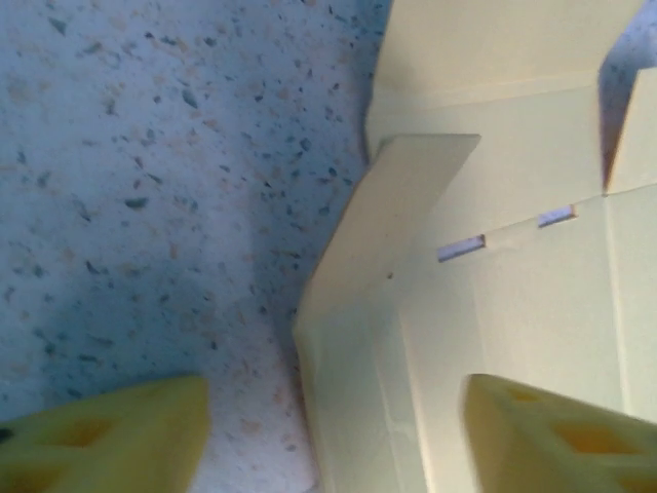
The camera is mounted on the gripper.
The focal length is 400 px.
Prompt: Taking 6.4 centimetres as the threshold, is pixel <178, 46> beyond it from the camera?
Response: Yep.

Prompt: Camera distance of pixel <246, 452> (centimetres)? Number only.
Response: 9.7

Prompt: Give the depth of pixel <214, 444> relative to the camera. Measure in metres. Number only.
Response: 0.094

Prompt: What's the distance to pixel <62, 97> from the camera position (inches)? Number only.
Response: 3.1

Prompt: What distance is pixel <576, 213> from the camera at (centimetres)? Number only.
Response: 14.6

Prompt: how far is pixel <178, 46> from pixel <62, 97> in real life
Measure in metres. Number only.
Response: 0.026

